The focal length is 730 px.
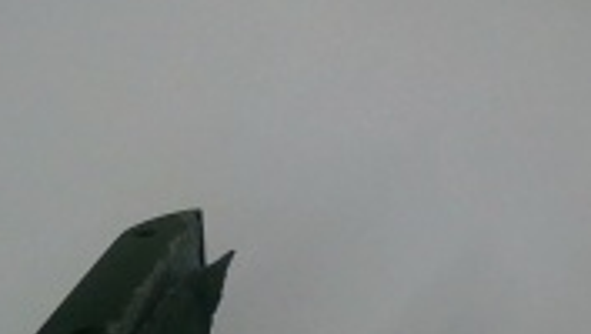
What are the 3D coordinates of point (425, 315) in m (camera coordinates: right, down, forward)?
(0.034, 0.039, 0.186)

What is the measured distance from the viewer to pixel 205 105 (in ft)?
0.77

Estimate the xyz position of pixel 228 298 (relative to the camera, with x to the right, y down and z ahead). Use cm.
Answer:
(-1.7, 3.4, 18.8)

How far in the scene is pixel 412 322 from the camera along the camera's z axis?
185 millimetres

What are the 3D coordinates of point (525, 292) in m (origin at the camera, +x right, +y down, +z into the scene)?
(0.063, 0.034, 0.191)

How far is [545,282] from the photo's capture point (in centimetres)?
19.4

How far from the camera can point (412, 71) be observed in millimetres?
247

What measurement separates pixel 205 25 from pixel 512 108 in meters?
0.11

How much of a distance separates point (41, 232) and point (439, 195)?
0.11m

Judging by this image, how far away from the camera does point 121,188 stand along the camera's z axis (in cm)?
21.0

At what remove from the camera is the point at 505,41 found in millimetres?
259

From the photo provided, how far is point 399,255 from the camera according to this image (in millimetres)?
198

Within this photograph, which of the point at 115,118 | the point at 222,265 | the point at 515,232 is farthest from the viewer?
the point at 115,118

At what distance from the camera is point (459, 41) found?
0.26 metres

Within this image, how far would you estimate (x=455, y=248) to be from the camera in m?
0.20

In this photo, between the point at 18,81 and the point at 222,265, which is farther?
the point at 18,81

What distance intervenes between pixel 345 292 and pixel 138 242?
106mm

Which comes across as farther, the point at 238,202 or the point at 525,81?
the point at 525,81

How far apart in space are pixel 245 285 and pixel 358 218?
0.126 feet

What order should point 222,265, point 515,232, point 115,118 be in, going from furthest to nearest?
point 115,118 > point 515,232 > point 222,265

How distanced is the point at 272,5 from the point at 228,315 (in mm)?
127

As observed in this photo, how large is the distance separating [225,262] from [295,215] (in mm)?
26
